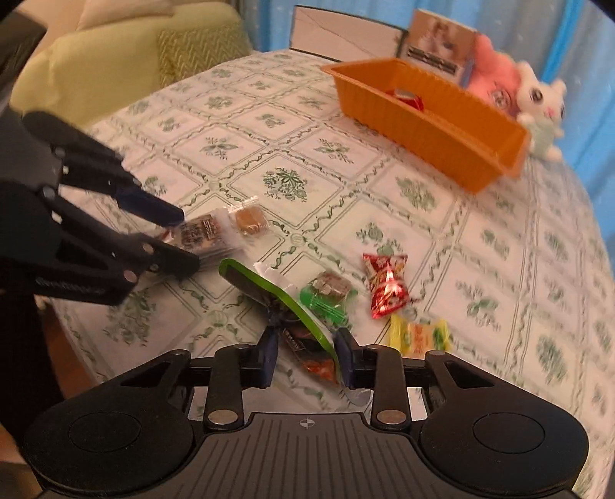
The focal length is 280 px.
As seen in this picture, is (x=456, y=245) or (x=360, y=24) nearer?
(x=456, y=245)

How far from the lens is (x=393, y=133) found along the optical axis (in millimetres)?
317

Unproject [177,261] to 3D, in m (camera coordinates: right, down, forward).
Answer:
(-0.078, -0.003, 0.161)

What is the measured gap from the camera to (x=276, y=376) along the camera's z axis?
0.162m

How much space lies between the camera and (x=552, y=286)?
0.227 meters

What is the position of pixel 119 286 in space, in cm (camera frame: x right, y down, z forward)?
(-8.1, 0.9, 10.5)

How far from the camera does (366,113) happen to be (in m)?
0.322

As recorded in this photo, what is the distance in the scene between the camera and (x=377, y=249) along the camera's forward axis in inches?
8.94

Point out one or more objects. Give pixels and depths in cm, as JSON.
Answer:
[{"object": "green-wrapped snack", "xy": [327, 291], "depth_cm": 18.5}, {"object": "green packet", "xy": [291, 307], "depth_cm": 13.4}, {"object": "yellow-green sofa", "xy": [115, 57], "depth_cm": 73.9}, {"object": "yellow candy", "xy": [421, 334], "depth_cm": 17.4}, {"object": "red candy", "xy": [386, 284], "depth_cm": 19.2}]

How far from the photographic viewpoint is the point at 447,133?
24.6 cm

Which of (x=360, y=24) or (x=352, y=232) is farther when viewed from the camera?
(x=360, y=24)

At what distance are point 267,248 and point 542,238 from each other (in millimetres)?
331

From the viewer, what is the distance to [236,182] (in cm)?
25.6

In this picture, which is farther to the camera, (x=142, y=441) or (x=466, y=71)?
(x=466, y=71)

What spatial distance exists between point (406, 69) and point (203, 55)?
97.8cm

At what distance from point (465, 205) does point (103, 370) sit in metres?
0.363

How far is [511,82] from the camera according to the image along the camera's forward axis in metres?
0.369

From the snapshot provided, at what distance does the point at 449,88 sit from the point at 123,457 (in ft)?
1.741
